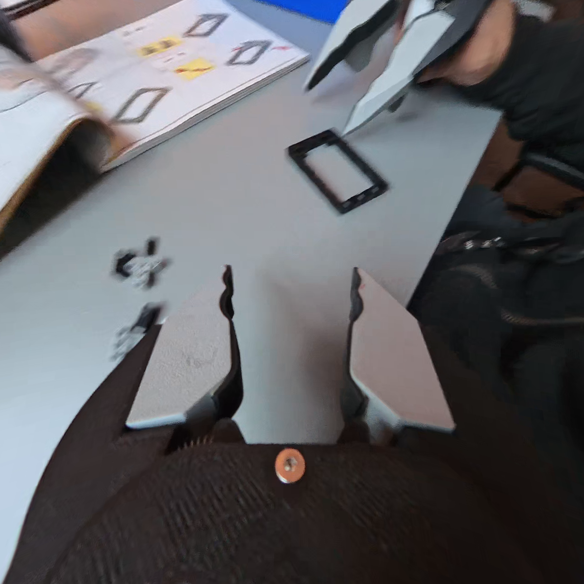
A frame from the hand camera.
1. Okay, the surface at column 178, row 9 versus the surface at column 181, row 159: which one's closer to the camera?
The surface at column 181, row 159.
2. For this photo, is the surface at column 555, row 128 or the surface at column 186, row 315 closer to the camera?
The surface at column 186, row 315.
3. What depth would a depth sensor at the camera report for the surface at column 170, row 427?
About 6.1cm.
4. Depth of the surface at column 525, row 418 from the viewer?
About 15.9cm.
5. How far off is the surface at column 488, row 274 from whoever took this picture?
About 19.2cm.
